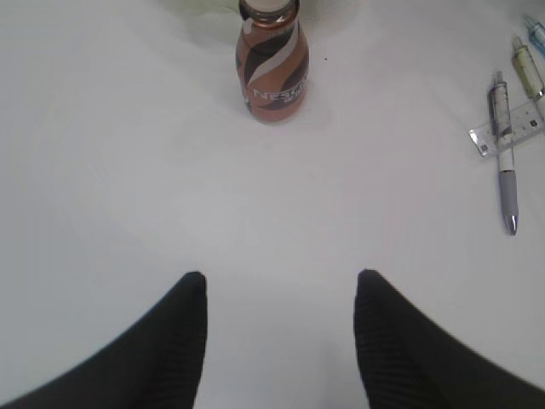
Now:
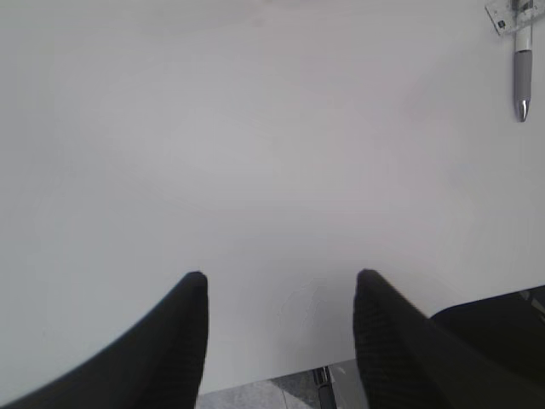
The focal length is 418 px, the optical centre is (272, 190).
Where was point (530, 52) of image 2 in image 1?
[513, 172]
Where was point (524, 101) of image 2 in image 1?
[513, 216]
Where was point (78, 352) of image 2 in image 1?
out of view
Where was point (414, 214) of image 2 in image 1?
hidden
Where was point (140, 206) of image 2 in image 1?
hidden
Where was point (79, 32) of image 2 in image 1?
[106, 153]
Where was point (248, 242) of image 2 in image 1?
[254, 353]
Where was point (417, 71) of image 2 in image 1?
[411, 188]
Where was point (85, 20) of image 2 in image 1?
[112, 143]
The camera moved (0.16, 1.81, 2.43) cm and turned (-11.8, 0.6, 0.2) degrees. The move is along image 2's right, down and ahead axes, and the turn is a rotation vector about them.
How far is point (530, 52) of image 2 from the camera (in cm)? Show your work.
Match in image 1: (513, 172)
Lens distortion: small
With the camera's turn undone = (513, 172) rotated by (11.8, -0.6, -0.2) degrees = (514, 83)
Parallax in y = 83 − 52 = 31 px
Pixels from centre = 83 − 190 = -107 px
Depth = (focal length × move down − pixels from centre × move ahead) / parallax = (418 × 1.81 − (-107) × 2.43) / 31 = (756.58 − (-260.01)) / 31 = 1016.59 / 31 = 32.8 cm
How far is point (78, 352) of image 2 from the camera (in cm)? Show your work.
Match in image 1: out of view, so can't triangulate
Estimated depth ≈ 35.0 cm
